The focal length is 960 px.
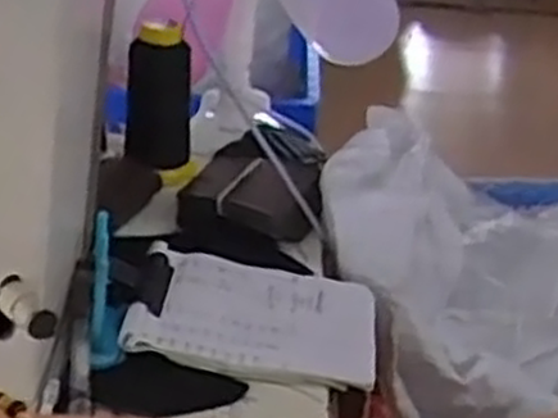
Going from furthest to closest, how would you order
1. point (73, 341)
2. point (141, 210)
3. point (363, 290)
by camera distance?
point (141, 210)
point (363, 290)
point (73, 341)

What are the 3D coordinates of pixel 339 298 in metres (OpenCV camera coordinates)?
(0.038, 0.056, 0.601)

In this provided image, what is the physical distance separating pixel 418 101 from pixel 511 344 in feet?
5.187

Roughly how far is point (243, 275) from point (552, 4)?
2.251m

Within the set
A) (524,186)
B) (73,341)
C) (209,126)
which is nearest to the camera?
(73,341)

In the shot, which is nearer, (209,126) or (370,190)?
(370,190)

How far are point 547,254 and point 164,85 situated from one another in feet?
1.497

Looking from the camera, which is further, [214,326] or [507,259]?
[507,259]

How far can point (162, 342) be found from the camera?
0.537 m

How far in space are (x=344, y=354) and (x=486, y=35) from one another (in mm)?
2265

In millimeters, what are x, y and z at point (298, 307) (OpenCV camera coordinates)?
(12, 60, 585)

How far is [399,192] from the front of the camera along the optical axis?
2.041 ft

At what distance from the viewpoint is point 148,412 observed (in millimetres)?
507

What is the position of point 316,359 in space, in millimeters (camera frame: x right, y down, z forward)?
(21, 87, 547)

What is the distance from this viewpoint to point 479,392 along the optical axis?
0.657 metres

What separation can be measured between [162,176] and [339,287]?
6.83 inches

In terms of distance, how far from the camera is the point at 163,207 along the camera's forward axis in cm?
68.1

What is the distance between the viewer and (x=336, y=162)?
64.8 centimetres

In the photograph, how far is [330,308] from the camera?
589 millimetres

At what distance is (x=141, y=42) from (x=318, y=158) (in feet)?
0.559

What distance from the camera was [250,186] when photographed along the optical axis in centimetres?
65.7

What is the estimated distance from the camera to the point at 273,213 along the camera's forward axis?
642 mm

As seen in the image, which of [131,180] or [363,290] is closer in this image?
[363,290]
